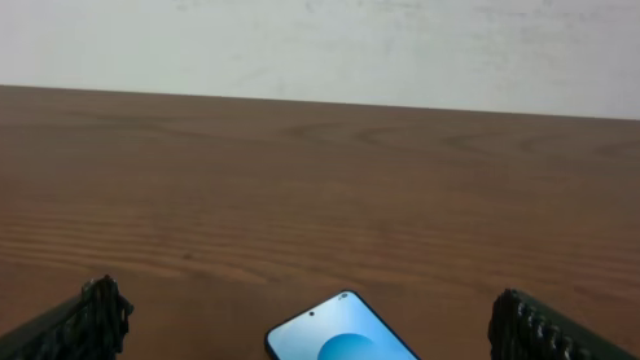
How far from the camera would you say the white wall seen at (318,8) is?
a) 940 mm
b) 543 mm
b

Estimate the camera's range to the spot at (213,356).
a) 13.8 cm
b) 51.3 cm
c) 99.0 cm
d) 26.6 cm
d

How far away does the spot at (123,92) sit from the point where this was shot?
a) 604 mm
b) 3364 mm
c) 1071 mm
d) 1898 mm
a

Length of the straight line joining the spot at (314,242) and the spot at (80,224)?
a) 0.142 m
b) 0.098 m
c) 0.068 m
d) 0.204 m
d

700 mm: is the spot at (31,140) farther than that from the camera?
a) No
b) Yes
a

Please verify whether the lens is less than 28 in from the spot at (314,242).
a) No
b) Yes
b

